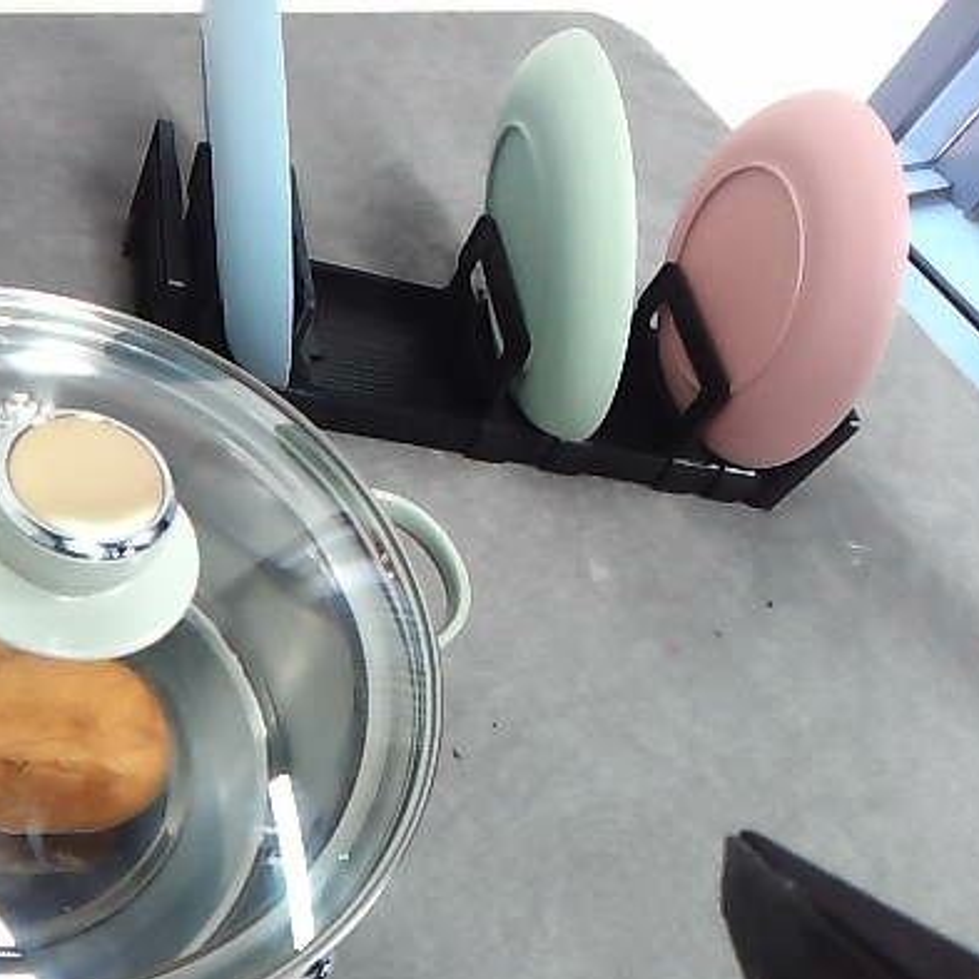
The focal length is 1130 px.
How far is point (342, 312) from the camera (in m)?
0.660
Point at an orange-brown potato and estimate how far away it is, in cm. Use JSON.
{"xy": [13, 733], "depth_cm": 33.8}
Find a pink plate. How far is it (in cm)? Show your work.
Location: (783, 277)
Opposite edges: (752, 466), (815, 93)
Size in pixels = √((815 - 752)² + (466 - 93)²) = 378 px
True size ≈ 19.4 cm
Depth = focal length · true size / size in pixels = 1130 · 19.4 / 378 = 58.0 cm
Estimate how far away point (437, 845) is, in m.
0.485
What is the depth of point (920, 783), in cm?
61.8
